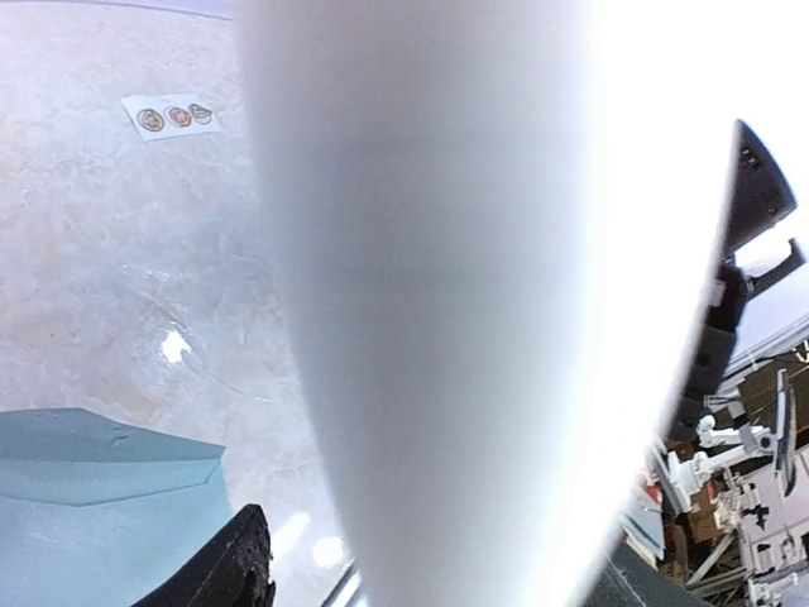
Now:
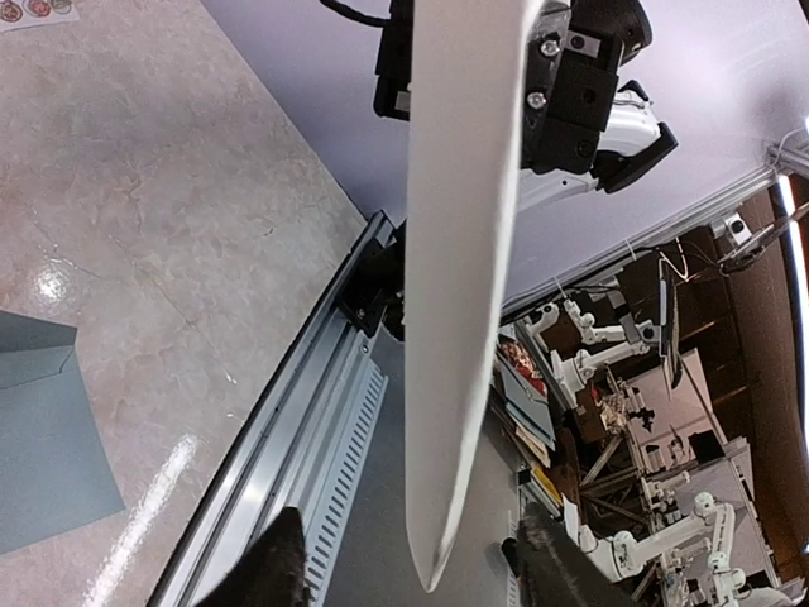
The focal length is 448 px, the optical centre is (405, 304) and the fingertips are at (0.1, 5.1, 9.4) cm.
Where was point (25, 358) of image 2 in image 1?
[175, 468]
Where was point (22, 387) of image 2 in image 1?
[169, 494]
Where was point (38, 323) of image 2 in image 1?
[192, 443]
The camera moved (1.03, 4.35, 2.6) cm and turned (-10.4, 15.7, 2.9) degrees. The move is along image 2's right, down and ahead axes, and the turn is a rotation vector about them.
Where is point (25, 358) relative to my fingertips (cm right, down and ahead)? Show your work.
In image 1: (175, 468)
Lens distortion: too large to triangulate
Depth by eye ≈ 20.2 cm
Right of the camera ≈ -23.2 cm
Down from the camera ≈ 3.3 cm
From the fingertips = (right, down, depth) − fingertips = (-23.2, 3.3, 20.2) − (0.1, 5.1, 9.4) = (-23.3, -1.8, 10.8) cm
Between the fingers? no
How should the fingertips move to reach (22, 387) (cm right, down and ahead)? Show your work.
In image 1: (169, 494)
Lens distortion: too large to triangulate
Depth by eye ≈ 19.3 cm
Right of the camera ≈ -22.8 cm
Down from the camera ≈ 4.9 cm
From the fingertips = (right, down, depth) − fingertips = (-22.8, 4.9, 19.3) − (0.1, 5.1, 9.4) = (-22.9, -0.2, 9.9) cm
Between the fingers? no
